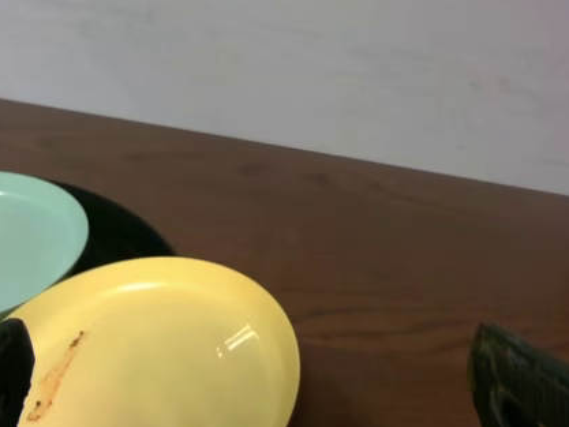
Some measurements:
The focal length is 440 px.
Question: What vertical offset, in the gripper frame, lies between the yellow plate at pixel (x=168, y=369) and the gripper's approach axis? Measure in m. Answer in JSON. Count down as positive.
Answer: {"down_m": 0.134}

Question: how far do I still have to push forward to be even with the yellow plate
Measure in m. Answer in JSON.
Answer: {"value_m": 0.128}

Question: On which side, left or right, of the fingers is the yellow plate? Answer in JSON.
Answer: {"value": "left"}

